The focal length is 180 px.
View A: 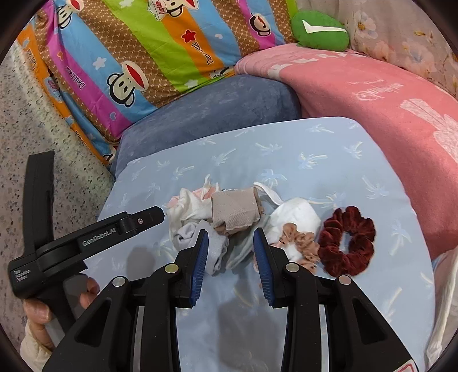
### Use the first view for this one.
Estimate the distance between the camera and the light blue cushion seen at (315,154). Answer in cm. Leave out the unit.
27.6

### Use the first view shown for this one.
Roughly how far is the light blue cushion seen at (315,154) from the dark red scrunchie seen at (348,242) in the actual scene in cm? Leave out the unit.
16.1

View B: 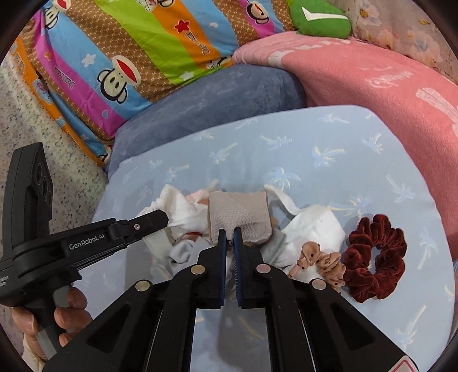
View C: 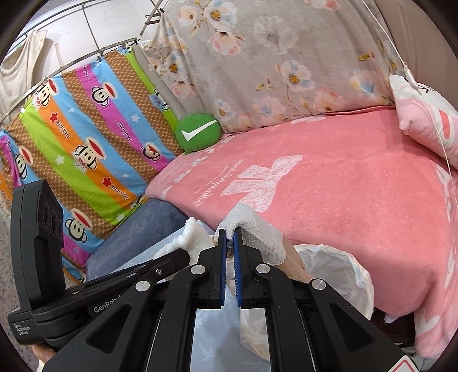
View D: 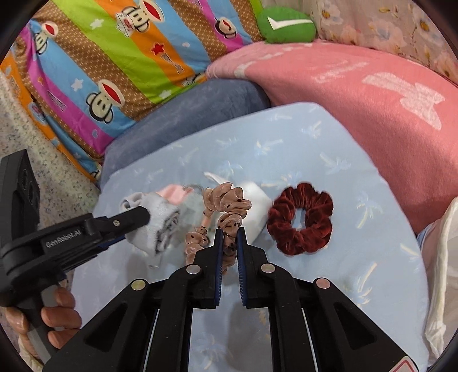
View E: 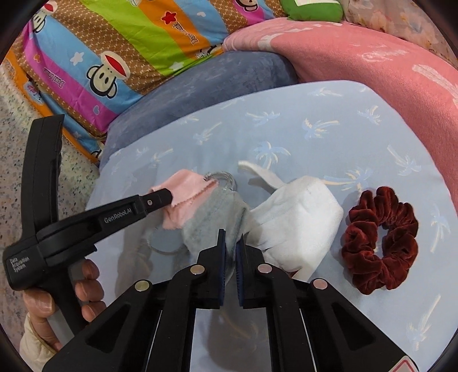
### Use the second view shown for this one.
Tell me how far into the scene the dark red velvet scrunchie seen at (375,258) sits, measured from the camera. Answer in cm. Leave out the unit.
12.5

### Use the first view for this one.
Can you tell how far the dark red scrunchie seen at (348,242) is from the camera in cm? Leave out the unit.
17.6

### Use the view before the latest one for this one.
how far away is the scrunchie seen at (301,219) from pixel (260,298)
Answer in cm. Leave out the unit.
15.0

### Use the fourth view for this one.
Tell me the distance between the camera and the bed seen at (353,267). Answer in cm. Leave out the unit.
13.9

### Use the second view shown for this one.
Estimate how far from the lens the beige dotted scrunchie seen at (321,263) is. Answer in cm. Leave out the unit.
12.1

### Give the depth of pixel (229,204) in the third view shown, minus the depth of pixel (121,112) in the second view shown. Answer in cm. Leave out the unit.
-9.9

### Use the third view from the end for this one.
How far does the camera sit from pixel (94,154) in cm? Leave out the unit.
85.1

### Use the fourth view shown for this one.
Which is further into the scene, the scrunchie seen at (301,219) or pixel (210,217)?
scrunchie seen at (301,219)

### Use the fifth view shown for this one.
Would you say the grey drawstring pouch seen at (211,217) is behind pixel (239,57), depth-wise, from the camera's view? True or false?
False.

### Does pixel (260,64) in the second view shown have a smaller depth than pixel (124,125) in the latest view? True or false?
False.

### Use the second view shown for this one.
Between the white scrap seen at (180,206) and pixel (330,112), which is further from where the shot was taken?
pixel (330,112)

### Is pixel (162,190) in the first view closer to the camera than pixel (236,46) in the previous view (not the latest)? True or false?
True.

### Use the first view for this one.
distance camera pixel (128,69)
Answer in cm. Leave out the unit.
54.5

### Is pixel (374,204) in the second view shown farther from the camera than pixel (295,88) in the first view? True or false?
False.

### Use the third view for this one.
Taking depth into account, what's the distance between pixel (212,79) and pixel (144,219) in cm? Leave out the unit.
94.1

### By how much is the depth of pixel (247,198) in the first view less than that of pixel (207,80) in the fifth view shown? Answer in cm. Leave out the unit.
26.7

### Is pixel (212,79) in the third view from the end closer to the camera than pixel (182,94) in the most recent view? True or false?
False.

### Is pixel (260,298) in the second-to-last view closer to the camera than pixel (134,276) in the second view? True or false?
True.

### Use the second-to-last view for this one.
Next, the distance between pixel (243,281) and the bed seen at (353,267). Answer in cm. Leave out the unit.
14.2

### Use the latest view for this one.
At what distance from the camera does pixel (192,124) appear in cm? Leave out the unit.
30.2

